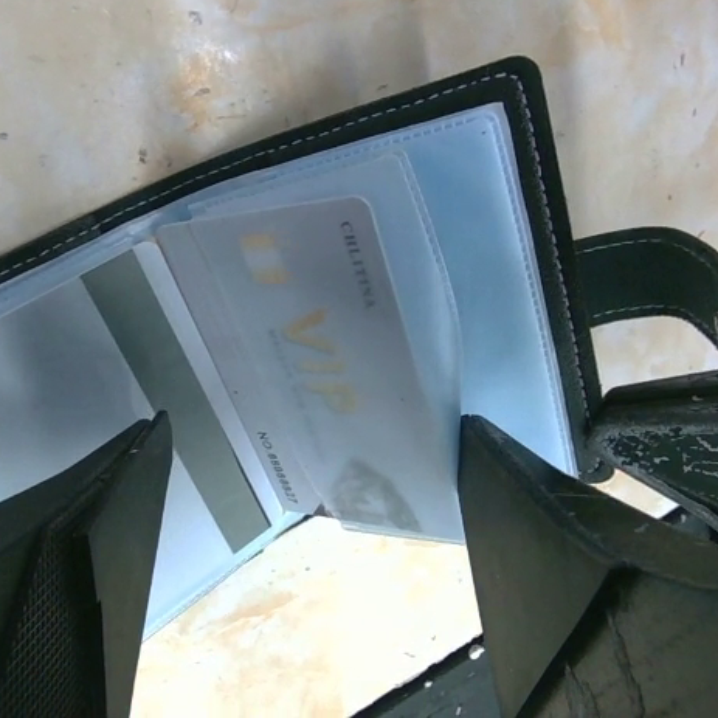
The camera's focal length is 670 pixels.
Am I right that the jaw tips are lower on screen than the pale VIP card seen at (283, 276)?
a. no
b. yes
b. yes
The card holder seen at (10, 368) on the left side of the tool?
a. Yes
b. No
a. Yes
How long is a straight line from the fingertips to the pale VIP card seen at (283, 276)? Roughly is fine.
4 cm
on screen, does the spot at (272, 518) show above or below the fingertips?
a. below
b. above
a. below
